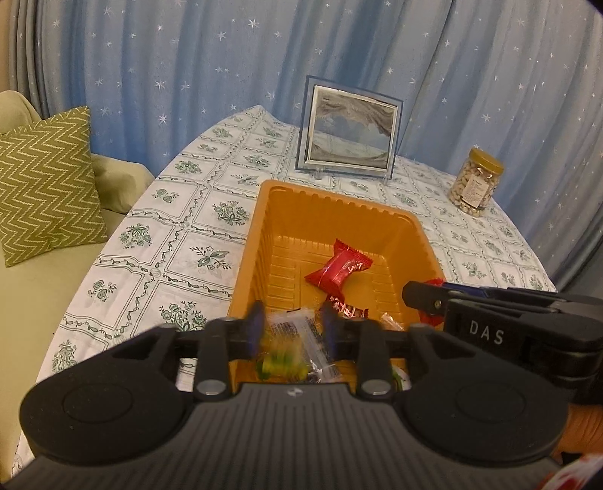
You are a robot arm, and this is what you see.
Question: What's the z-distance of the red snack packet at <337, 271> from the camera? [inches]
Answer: It's roughly 11.5 inches from the lens.

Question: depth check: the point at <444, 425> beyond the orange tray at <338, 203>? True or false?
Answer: false

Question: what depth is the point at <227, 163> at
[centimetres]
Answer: It's 46.3 centimetres away.

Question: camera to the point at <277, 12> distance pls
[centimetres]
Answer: I'd say 54.4 centimetres.

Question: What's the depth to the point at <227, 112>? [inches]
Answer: Looks like 29.2 inches.

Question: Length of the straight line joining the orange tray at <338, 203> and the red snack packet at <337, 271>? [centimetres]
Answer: About 9.3 centimetres, straight-line.

